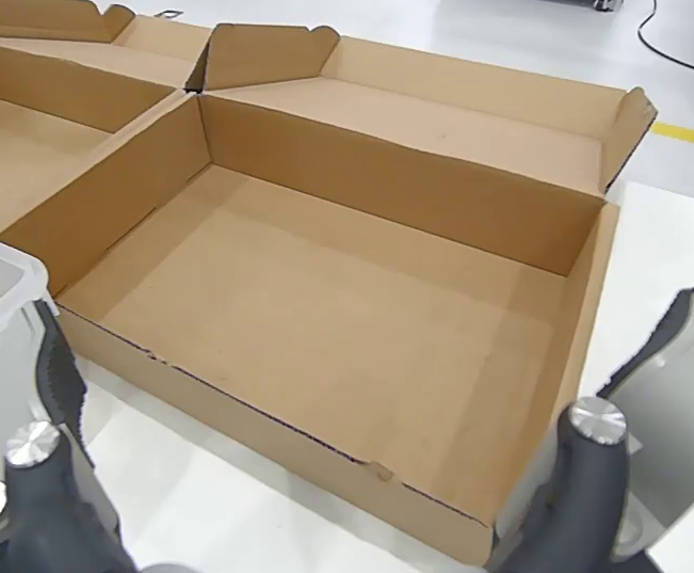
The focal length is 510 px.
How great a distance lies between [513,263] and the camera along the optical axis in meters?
0.366

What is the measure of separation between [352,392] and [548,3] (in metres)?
2.753

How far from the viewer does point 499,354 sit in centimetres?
31.3

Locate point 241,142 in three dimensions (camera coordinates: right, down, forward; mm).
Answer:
(-92, -118, 416)

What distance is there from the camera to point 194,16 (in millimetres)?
2296

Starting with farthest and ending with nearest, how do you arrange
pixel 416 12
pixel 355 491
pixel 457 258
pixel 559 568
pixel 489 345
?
1. pixel 416 12
2. pixel 457 258
3. pixel 489 345
4. pixel 355 491
5. pixel 559 568

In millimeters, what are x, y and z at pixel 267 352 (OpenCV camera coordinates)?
(-53, 41, 314)

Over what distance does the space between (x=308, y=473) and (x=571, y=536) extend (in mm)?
199

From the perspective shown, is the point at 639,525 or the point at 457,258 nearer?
the point at 639,525

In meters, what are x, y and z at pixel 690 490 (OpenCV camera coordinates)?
(0.056, 0.034, 0.083)

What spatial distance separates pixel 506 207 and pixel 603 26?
2.450m

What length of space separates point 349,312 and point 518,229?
0.130m

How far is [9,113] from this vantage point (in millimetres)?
512

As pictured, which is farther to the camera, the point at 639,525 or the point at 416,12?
the point at 416,12

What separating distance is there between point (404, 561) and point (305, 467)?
0.064 metres

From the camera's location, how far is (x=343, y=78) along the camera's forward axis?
557 millimetres

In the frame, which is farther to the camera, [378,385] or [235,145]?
[235,145]

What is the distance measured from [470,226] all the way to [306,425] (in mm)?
183

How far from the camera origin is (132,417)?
29.0 centimetres

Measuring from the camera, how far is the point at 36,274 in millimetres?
232

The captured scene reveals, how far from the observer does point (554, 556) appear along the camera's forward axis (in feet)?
0.225

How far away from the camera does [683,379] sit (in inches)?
3.31

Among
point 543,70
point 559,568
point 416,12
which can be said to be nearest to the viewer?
point 559,568
